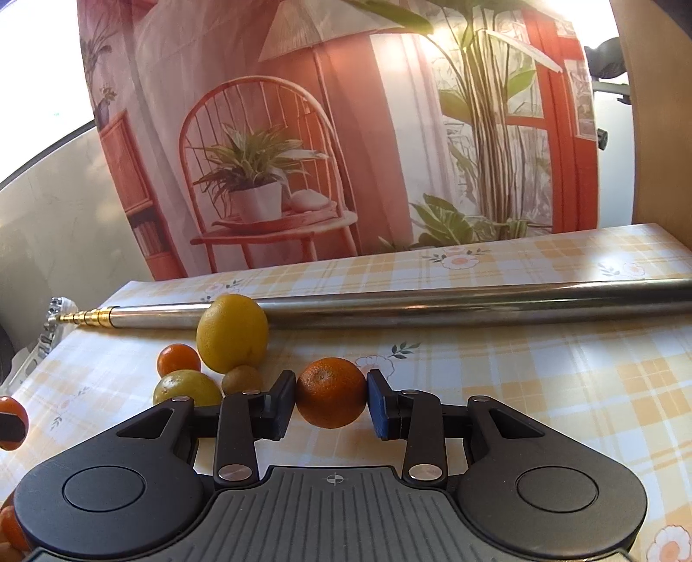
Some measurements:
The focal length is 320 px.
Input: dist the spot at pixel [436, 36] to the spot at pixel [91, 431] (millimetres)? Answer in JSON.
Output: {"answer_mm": 708}
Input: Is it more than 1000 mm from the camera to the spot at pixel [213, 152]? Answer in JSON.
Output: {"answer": false}
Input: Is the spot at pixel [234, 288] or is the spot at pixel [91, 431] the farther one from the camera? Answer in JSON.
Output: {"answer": "spot at pixel [234, 288]"}
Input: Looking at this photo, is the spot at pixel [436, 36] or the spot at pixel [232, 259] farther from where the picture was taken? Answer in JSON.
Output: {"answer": "spot at pixel [232, 259]"}
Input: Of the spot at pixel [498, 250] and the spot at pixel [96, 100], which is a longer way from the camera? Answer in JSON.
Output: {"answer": "spot at pixel [96, 100]"}
